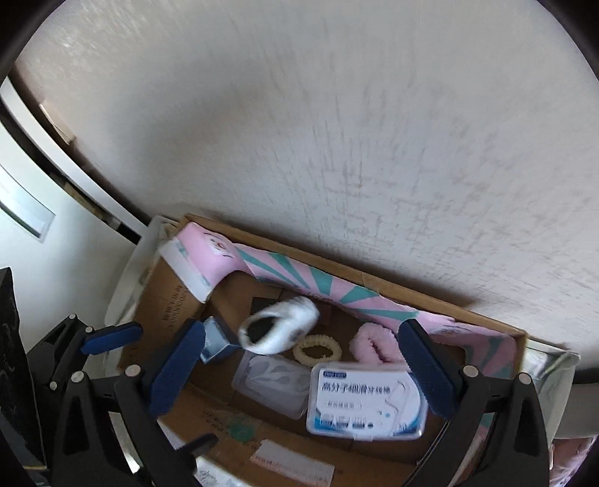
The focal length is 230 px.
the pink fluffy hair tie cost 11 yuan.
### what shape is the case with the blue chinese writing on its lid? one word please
rectangular

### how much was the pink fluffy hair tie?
it cost 11 yuan.

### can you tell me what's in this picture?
a two-fingered gripper is held over an open box of small items, including hair ties and plastic cases, next to a textured white wall.

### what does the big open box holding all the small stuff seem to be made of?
brown cardboard

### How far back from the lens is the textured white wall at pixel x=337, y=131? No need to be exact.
3 in.

